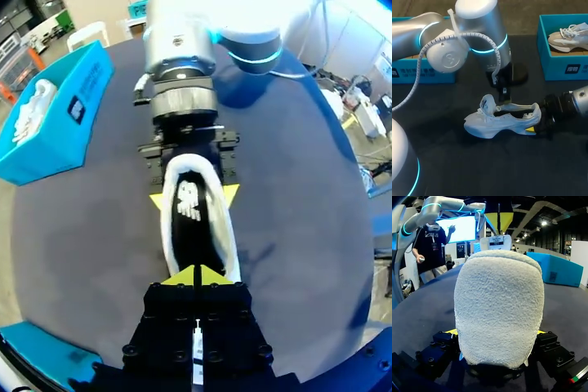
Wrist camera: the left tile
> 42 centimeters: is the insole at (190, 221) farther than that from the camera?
No
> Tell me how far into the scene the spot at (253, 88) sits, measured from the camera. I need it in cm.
Somewhere near 34.5 centimeters.
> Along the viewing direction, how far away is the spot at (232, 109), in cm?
Around 32.6 centimeters.
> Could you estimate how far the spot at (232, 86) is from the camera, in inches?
13.7 inches, roughly.
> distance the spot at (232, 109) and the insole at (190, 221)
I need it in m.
roughly 0.250 meters
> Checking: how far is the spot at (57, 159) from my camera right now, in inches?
10.1 inches.
